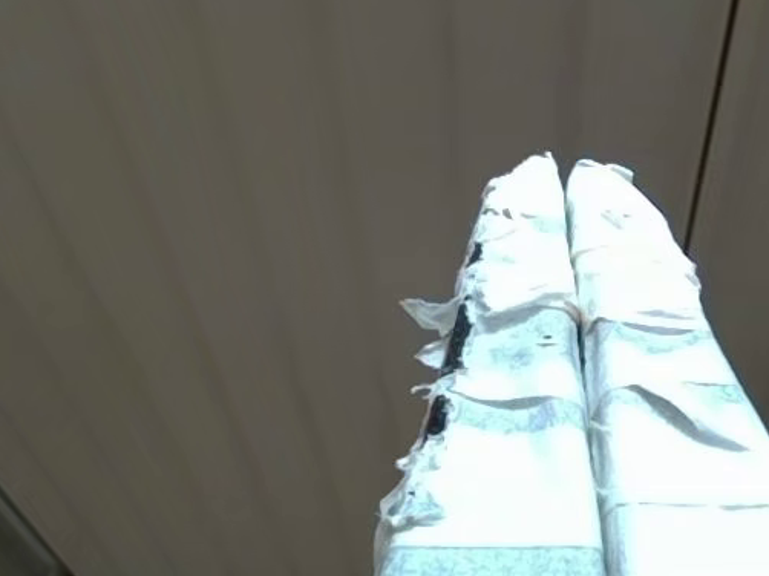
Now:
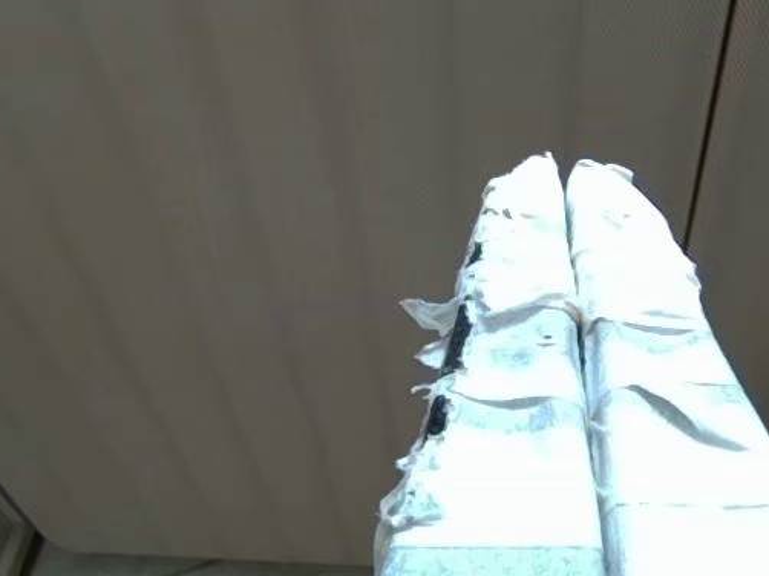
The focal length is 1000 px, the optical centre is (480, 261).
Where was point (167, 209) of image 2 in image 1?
[207, 316]
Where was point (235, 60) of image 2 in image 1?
[271, 204]
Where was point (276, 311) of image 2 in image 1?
[301, 398]
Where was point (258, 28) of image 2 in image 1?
[292, 180]
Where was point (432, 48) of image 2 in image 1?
[444, 199]
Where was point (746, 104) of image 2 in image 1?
[716, 246]
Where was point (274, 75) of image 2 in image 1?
[306, 216]
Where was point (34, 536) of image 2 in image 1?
out of view
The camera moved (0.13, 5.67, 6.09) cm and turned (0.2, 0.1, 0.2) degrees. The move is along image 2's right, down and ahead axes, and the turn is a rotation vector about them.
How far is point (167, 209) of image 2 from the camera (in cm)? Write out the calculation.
Match in image 1: (207, 316)
Lens distortion: small
Corrected for the turn = (207, 316) rotated by (-0.2, -0.1, -0.2) degrees = (205, 320)
Shift in y = 320 - 209 = 111 px
Pixels from centre = 320 - 261 = 59 px
Depth = (focal length * move down - pixels from centre * move ahead) / shift = (1000 * 5.67 - 59 * 6.09) / 111 = (5670 - 359.31) / 111 = 5310.69 / 111 = 47.8 cm
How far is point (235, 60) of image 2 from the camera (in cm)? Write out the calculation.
Match in image 1: (271, 204)
Lens distortion: small
Corrected for the turn = (271, 204) rotated by (-0.2, -0.1, -0.2) degrees = (269, 208)
Shift in y = 208 - 60 = 148 px
Pixels from centre = 208 - 261 = -53 px
Depth = (focal length * move down - pixels from centre * move ahead) / shift = (1000 * 5.67 - (-53) * 6.09) / 148 = (5670 - (-322.77)) / 148 = 5992.77 / 148 = 40.5 cm
